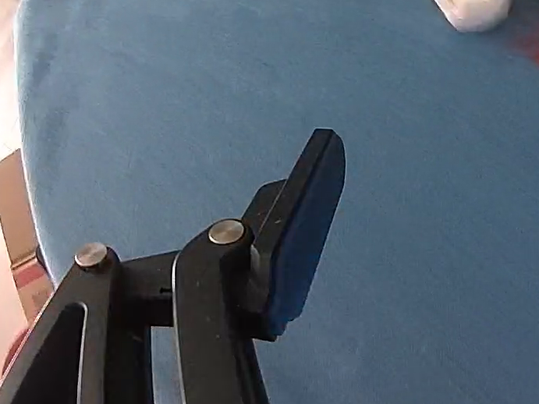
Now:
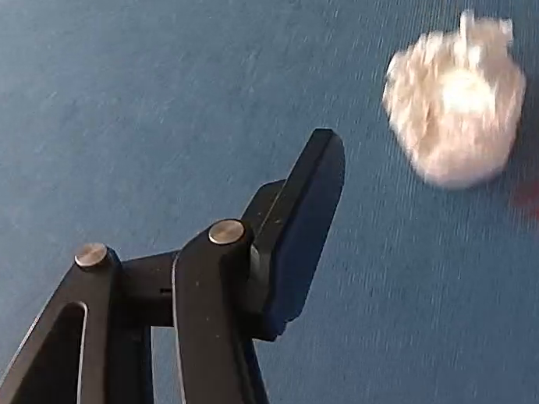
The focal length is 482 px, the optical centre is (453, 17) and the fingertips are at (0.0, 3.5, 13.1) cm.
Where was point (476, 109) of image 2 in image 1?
out of view
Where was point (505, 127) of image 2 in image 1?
out of view
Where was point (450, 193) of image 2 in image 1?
[469, 35]
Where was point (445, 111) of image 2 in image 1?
out of view
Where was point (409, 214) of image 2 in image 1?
[442, 55]
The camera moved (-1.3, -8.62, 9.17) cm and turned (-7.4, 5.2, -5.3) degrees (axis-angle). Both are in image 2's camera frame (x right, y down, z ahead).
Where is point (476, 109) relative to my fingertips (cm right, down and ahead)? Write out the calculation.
Same point in image 1: out of view, so can't triangulate
Depth by eye ≈ 15.4 cm
Right of the camera = (x − centre x) × depth / focal length = (476 − 453) × 15.4 / 482 = 0.7 cm
Down from the camera = (y − centre y) × depth / focal length = (109 − 17) × 15.4 / 482 = 2.9 cm
From the fingertips = (right, down, depth) − fingertips = (0.7, 2.9, 15.4) − (0.0, 3.5, 13.1) = (0.7, -0.6, 2.3) cm
Would closing now pinch that exact spot? no
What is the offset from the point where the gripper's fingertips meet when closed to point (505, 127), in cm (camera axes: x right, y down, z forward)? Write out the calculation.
Same point in image 1: out of view, so can't triangulate
Depth by eye ≈ 15.3 cm
Right of the camera = (x − centre x) × depth / focal length = (505 − 453) × 15.3 / 482 = 1.7 cm
Down from the camera = (y − centre y) × depth / focal length = (127 − 17) × 15.3 / 482 = 3.5 cm
From the fingertips = (right, down, depth) − fingertips = (1.7, 3.5, 15.3) − (0.0, 3.5, 13.1) = (1.7, 0.0, 2.2) cm
Would closing now pinch that exact spot? no
